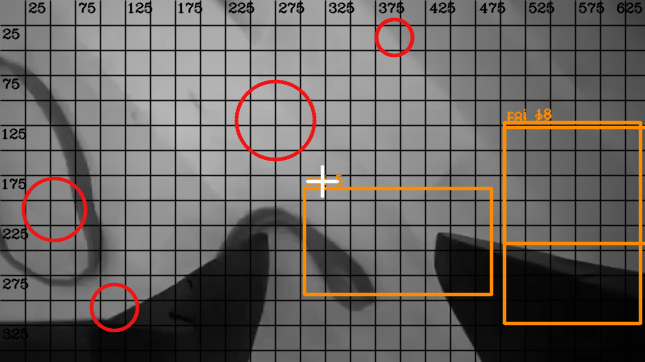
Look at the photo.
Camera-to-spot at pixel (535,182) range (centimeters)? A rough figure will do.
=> It's about 14 cm away.
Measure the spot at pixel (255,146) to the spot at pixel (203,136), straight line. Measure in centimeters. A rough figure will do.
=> ~2 cm
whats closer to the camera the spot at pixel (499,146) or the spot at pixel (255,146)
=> Pretty sure it's the spot at pixel (255,146).
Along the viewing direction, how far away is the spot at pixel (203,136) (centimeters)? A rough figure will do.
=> It's about 12 cm away.
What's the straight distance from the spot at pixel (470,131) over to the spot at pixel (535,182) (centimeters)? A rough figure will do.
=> I'd say 3 cm.
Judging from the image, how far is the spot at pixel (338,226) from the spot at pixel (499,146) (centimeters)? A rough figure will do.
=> Estimated: 7 cm.
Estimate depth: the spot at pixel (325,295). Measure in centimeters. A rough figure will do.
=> Roughly 12 cm.
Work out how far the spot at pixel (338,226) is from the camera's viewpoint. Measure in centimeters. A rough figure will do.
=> Its depth is about 12 cm.
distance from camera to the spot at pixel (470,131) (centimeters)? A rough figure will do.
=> 14 cm or so.
